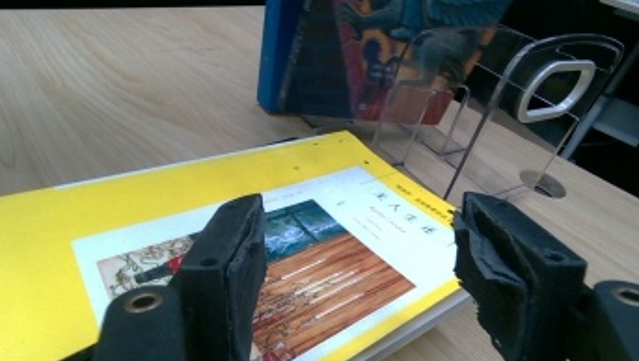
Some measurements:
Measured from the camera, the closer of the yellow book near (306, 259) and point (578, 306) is point (578, 306).
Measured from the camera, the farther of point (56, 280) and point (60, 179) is point (60, 179).
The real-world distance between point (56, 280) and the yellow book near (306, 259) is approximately 98 millimeters.
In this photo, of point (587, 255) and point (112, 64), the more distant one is point (112, 64).
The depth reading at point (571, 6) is 1437 millimeters.
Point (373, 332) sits 150 millimeters from the camera.
